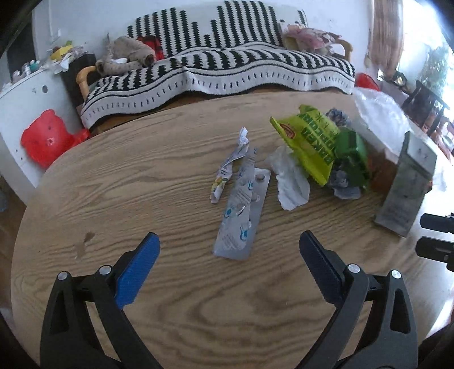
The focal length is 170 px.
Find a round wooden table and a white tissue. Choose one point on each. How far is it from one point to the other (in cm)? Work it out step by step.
Round wooden table: pixel (142, 176), depth ≈ 21.3 cm
White tissue: pixel (291, 179), depth ≈ 15.8 cm
Offset across the image ≈ 17.4 cm
Depth offset = 21.3 − 15.8 = 5.5 cm
Straight-line distance = √(offset across the image² + depth offset²) = √(17.4² + 5.5²) = 18.2 cm
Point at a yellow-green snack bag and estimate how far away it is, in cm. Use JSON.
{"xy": [308, 142], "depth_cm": 14.5}
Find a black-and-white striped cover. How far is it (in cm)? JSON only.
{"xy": [227, 65], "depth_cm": 67.5}
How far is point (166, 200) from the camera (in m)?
0.183
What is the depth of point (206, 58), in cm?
68.1
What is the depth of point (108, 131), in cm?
32.6
